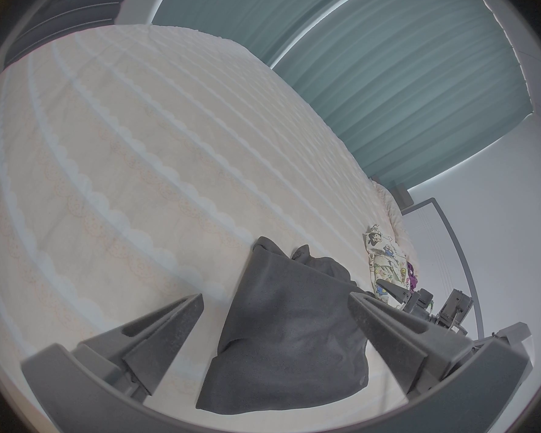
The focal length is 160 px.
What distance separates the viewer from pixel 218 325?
129mm

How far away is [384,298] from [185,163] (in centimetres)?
53.6

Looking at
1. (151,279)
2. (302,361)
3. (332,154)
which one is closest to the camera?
(151,279)

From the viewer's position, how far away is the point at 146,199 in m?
0.135

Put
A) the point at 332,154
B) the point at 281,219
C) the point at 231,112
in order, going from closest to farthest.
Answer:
the point at 281,219
the point at 231,112
the point at 332,154

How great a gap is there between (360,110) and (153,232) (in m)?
1.581

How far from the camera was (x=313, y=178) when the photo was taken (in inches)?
15.78

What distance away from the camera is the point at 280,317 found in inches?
5.87

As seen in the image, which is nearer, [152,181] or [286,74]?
[152,181]

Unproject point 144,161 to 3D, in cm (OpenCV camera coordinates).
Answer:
(-14.4, -6.3, 14.6)

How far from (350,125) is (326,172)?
43.34 inches

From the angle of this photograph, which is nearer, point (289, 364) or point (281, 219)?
point (289, 364)

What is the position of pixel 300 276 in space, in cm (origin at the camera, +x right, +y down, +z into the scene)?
(3.8, 7.6, 18.9)

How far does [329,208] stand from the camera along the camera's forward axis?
38.7cm

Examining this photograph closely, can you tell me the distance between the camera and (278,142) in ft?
1.198

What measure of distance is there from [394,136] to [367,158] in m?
0.337

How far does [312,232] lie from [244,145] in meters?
0.205

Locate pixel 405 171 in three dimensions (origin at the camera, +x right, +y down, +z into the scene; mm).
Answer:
(1422, -485, 1316)

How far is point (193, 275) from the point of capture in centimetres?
13.8

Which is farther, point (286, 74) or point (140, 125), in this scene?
point (286, 74)

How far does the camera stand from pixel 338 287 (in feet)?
0.699

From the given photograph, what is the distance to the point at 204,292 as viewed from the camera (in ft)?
0.449

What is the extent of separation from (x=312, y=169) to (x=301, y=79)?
46.87 inches
